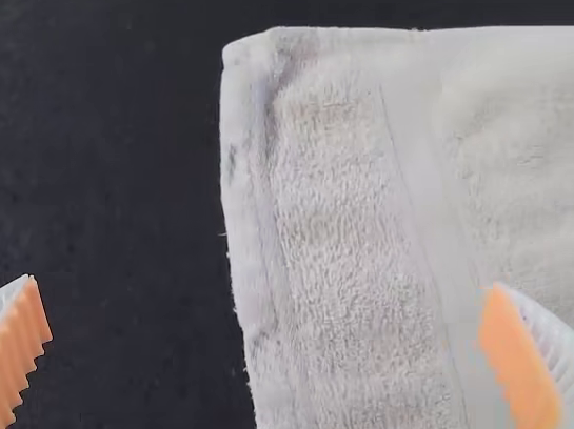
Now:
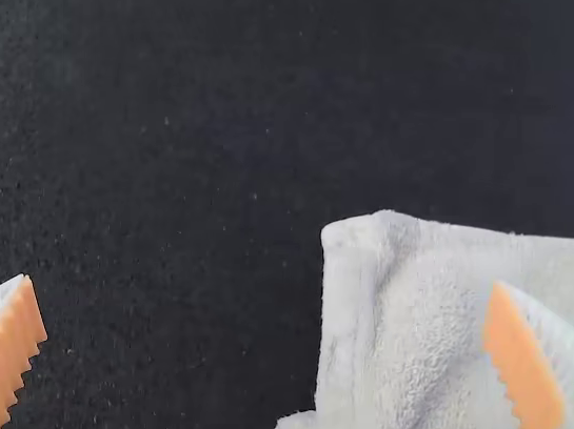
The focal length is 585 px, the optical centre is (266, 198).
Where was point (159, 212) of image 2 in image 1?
[131, 400]
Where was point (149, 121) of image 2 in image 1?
[108, 291]
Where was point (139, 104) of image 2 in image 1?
[96, 270]
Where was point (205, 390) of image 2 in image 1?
out of view
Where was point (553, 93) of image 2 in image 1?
out of view
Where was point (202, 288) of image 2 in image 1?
out of view
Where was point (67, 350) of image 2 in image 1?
out of view
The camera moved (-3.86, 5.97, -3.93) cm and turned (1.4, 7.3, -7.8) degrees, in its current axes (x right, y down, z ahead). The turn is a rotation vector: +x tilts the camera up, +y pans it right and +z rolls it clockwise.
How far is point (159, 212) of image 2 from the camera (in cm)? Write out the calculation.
In image 1: (131, 400)
Lens distortion: too large to triangulate
Estimated depth ≈ 21.3 cm
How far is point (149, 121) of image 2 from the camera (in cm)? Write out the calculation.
In image 1: (108, 291)
Lens distortion: too large to triangulate
Estimated depth ≈ 23.0 cm
